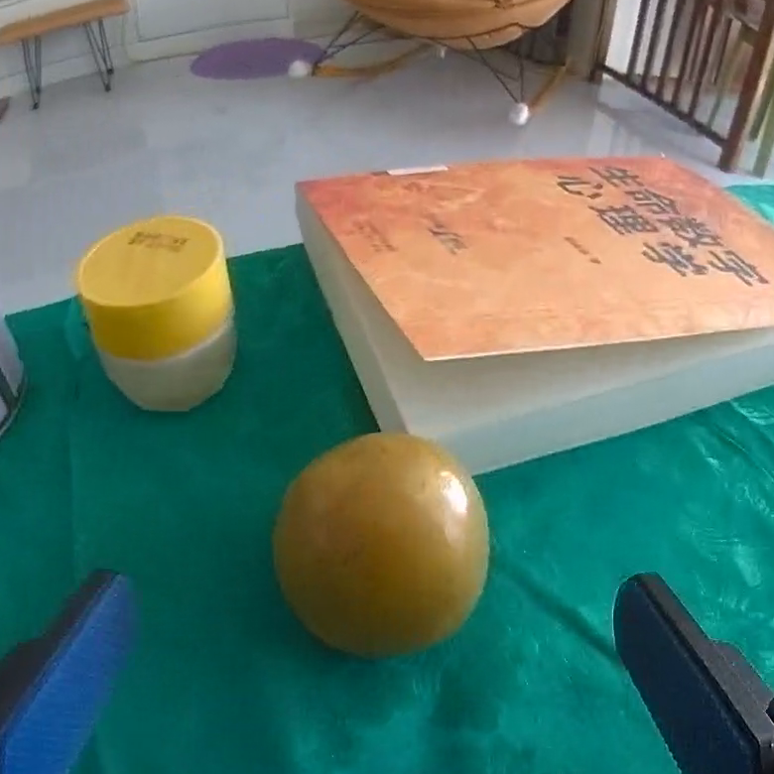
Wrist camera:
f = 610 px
Locate the yellow lid and estimate the distance from the camera (centimeters). Write n/a for anything that's not in the picture.
159,316, 15.6 centimetres
Does the round yellow-green fruit fit in 2.4 centimetres of space side to side? Reply YES or NO. Write n/a for anything that's not in the picture.
NO
Give the pixel coordinates of the thick orange book. Write n/a for anything that's not in the picture.
561,286
